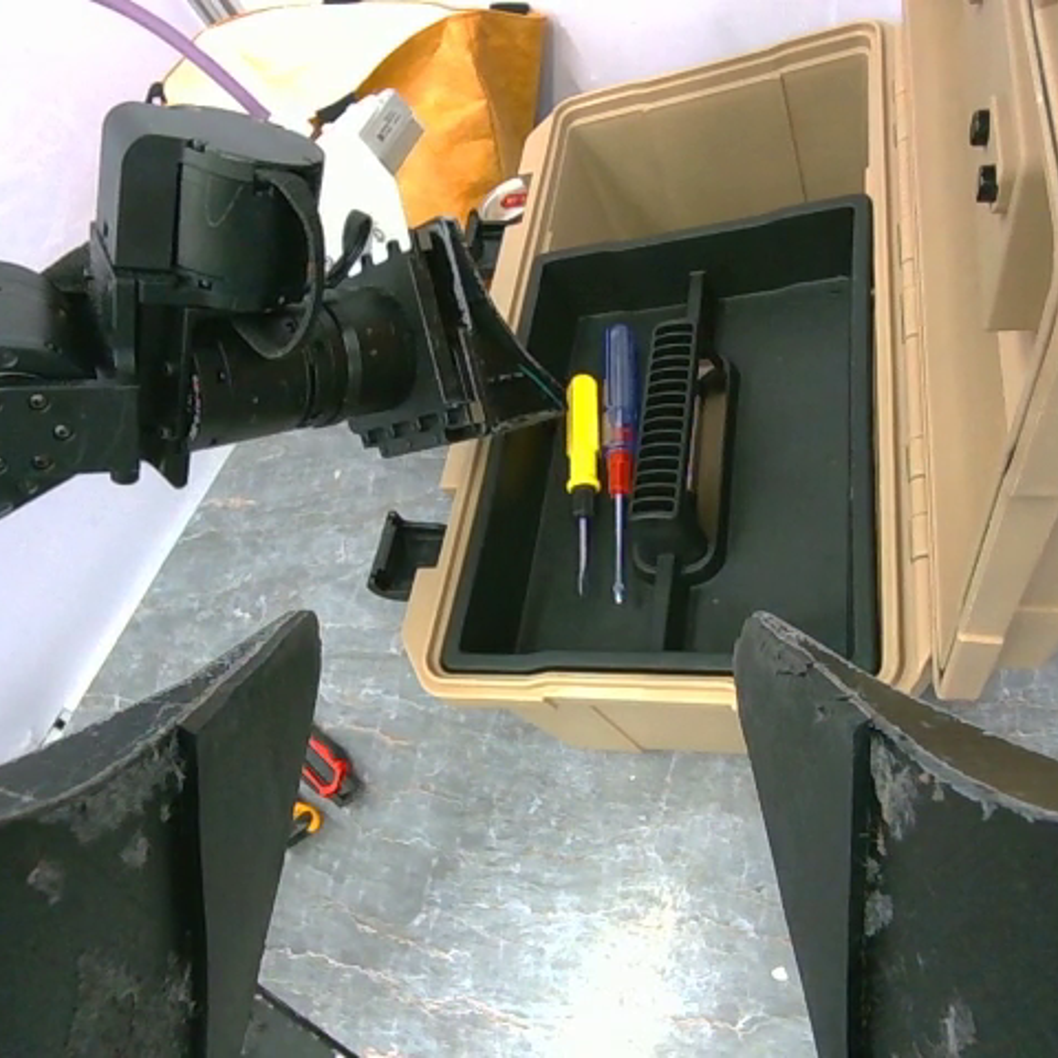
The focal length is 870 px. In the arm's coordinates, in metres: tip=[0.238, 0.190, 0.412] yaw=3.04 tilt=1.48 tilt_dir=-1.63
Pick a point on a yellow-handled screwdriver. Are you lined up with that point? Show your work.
Yellow-handled screwdriver: pixel (587, 408)
Where the gripper would land if lowered straight down: (829, 944)
Error right in the image: about -0.070 m
Error up in the image: about 0.280 m
Image right, in the arm's axes = (cos(yaw), sin(yaw)) = (cos(3.04), sin(3.04)) = (-0.995, 0.101)
Image up, in the arm's axes = (-sin(yaw), cos(yaw)) = (-0.101, -0.995)
Move = error right * image right + error up * image up = -0.070 * (-0.995, 0.101) + 0.280 * (-0.101, -0.995) = (0.041, -0.286) m
Target = tip + move = (0.238, 0.190) + (0.041, -0.286) = (0.279, -0.096) m
Distance to move = sqrt(0.041^2 + (-0.286)^2) = 0.289 m
Lined up (within 0.02 m)? 0.289 >= 0.02, so no
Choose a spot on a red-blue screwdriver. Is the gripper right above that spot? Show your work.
Red-blue screwdriver: pixel (620, 351)
Where the gripper would land if lowered straight down: (829, 944)
Error right in the image: about -0.045 m
Error up in the image: about 0.315 m
Image right, in the arm's axes = (cos(yaw), sin(yaw)) = (cos(3.04), sin(3.04)) = (-0.995, 0.101)
Image up, in the arm's axes = (-sin(yaw), cos(yaw)) = (-0.101, -0.995)
Move = error right * image right + error up * image up = -0.045 * (-0.995, 0.101) + 0.315 * (-0.101, -0.995) = (0.013, -0.318) m
Target = tip + move = (0.238, 0.190) + (0.013, -0.318) = (0.251, -0.128) m
Distance to move = sqrt(0.013^2 + (-0.318)^2) = 0.318 m
Lined up (within 0.02 m)? 0.318 >= 0.02, so no
